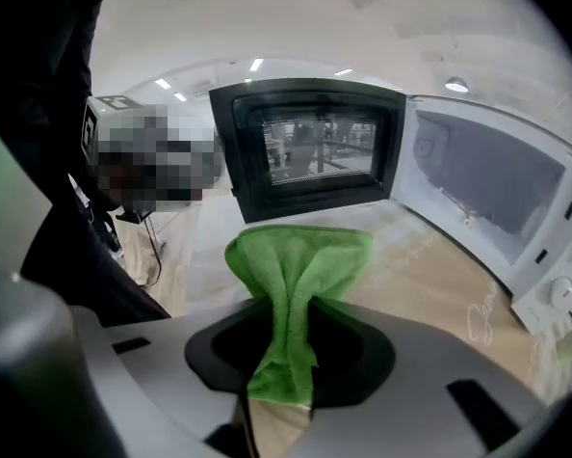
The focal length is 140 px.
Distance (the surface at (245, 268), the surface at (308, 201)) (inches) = 8.2
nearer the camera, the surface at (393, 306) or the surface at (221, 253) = surface at (393, 306)
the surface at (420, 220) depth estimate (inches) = 10.3
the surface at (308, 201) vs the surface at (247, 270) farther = surface at (308, 201)
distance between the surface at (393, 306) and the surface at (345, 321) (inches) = 5.4
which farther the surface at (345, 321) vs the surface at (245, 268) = surface at (245, 268)
